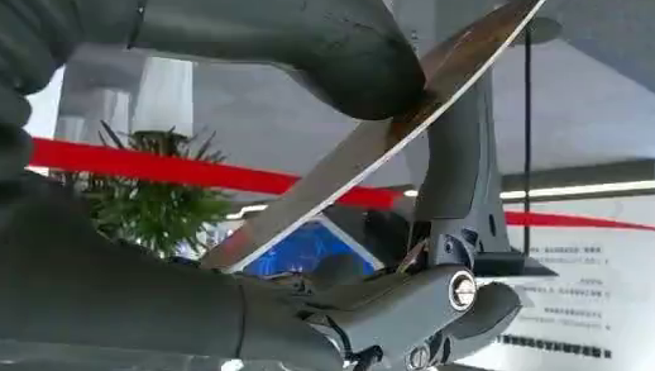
shallower of pixel (603,27) and pixel (526,327): Pixel (603,27)
pixel (531,333) depth: 5.17 m
depth reading for pixel (637,190): 4.61 m
estimated depth of pixel (563,345): 4.89 m
pixel (592,175) z distance from camera: 4.91 m
camera range to pixel (519,356): 5.22 m
